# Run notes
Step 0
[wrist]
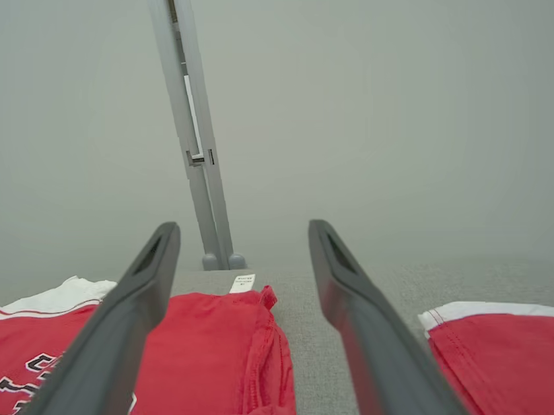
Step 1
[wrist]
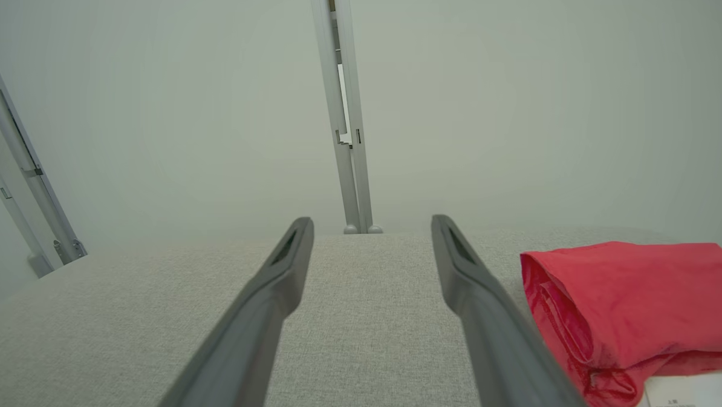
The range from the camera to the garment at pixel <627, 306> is 23 cm.
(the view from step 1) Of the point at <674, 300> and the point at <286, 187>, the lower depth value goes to the point at <674, 300>.
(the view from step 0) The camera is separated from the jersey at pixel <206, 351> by 32 cm.
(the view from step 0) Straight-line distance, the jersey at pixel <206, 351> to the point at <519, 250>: 74 cm.
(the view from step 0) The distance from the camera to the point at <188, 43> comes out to 63 cm.
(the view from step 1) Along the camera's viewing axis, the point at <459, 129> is 70 cm out.
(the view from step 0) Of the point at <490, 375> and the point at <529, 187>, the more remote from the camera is the point at <529, 187>.
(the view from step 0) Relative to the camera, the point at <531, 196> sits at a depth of 72 cm.
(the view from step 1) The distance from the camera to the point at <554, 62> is 61 cm.
